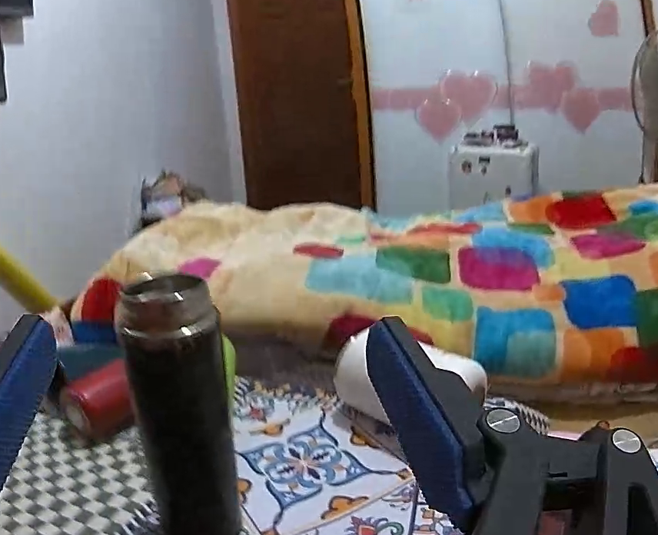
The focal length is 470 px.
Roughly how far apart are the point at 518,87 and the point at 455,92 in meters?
0.31

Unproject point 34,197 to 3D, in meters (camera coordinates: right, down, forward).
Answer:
(-1.055, -0.235, 1.467)

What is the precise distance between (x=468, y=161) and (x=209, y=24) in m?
1.93

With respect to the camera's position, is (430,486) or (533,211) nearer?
(430,486)

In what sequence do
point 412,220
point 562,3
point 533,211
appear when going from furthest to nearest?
point 562,3 > point 412,220 > point 533,211

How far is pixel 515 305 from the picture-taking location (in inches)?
30.62

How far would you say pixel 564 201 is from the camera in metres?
1.11

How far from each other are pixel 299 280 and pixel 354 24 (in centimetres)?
170.2

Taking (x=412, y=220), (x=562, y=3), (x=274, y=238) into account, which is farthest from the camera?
(x=562, y=3)

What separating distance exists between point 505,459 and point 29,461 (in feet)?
1.48

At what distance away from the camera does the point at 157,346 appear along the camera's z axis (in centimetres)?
24.5

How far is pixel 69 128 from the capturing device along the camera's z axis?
1614mm

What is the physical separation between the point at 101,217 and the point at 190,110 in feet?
3.30

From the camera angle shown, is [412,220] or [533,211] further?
[412,220]

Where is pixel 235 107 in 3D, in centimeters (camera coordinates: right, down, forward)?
(-59.6, -105.0, 296.9)

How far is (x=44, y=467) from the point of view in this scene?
0.37 meters

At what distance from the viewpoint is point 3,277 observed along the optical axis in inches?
53.02

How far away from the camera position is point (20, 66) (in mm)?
1307

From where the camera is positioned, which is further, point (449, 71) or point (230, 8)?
point (230, 8)

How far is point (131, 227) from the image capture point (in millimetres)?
2084

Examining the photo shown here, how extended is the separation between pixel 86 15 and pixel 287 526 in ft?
6.71

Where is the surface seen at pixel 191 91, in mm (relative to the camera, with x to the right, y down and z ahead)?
(-778, -1018, 2539)

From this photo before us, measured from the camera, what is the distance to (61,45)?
1.49m
